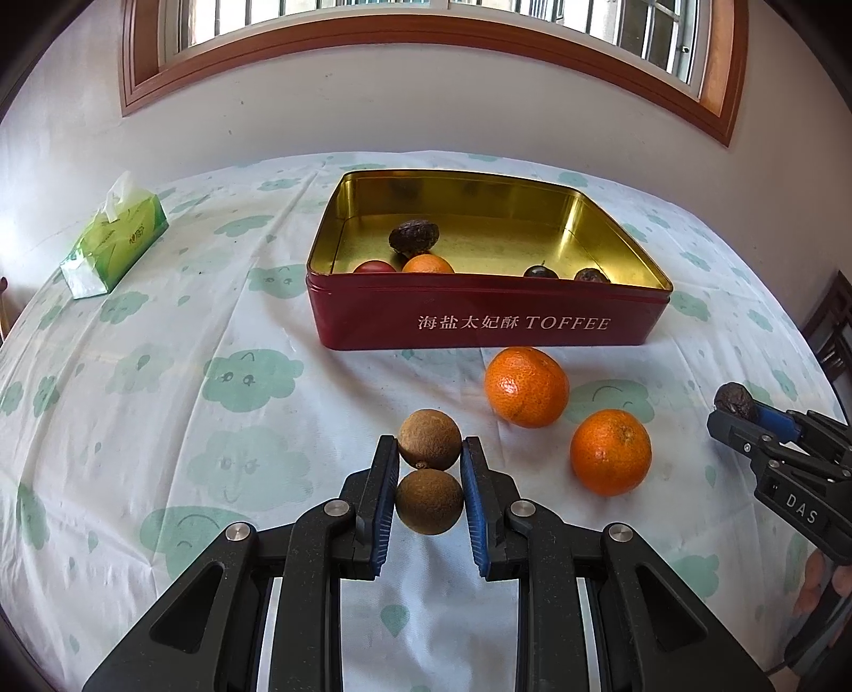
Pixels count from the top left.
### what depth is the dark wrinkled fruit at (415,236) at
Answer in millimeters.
230 millimeters

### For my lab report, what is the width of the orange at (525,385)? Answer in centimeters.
4.2 centimeters

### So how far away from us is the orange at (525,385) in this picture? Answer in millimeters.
140 millimeters

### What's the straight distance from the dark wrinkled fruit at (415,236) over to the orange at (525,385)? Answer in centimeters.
14.6 centimeters

